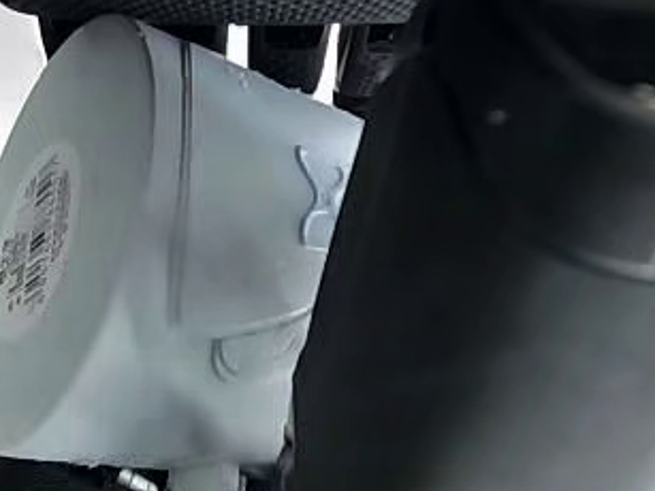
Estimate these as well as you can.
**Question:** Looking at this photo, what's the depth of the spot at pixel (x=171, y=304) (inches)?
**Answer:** 3.2

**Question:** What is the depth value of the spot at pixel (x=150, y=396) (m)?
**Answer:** 0.084

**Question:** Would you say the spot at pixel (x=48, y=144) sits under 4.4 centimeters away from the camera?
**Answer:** No

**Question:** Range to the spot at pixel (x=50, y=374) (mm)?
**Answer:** 83

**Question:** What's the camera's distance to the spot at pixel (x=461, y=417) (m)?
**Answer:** 0.052

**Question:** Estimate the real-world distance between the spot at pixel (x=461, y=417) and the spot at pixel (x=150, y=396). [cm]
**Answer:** 4.7

